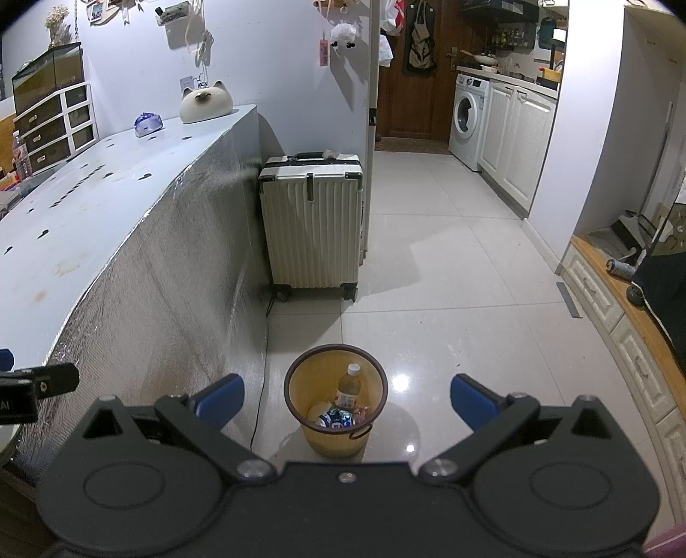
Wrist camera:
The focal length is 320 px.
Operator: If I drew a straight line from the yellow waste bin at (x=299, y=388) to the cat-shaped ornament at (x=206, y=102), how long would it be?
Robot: 0.887 m.
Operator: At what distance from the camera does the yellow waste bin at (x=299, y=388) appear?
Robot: 0.812 m.
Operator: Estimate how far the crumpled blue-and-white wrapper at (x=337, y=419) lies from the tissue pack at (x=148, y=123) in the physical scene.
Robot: 1.067 m.
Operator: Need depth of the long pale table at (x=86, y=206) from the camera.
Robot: 0.406 m.
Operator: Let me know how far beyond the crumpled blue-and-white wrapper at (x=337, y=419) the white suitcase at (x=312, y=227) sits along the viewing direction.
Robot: 0.278 m.
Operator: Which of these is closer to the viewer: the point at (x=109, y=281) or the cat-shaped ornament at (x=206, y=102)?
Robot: The point at (x=109, y=281).
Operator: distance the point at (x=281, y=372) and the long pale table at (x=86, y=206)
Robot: 0.808 m.
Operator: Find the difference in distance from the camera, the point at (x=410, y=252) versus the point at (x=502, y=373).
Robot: 0.518 m.
